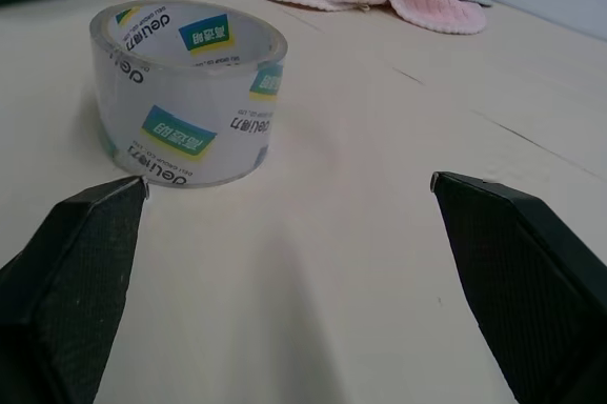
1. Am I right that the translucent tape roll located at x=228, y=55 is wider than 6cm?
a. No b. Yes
b
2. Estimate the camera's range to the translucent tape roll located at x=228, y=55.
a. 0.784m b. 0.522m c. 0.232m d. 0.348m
c
